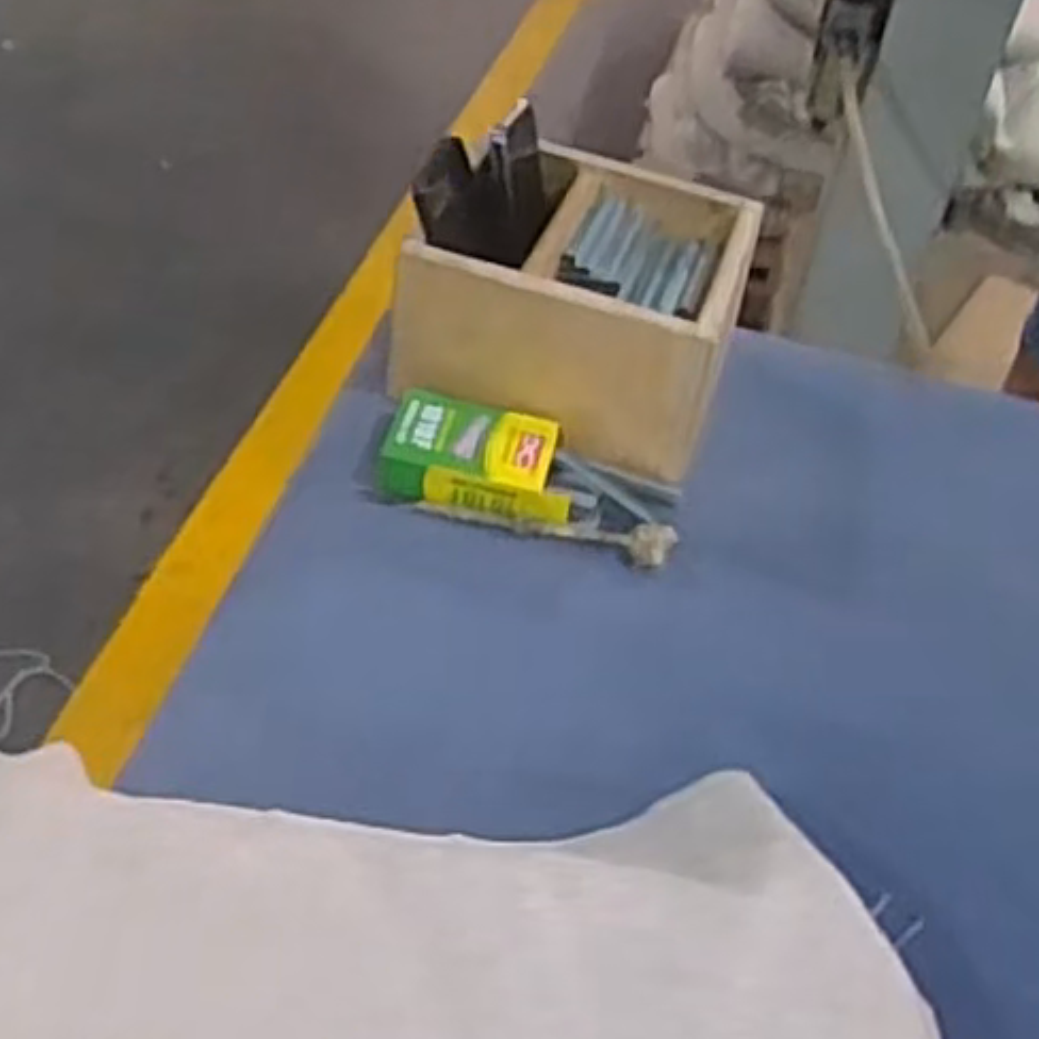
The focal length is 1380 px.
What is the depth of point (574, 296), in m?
0.943
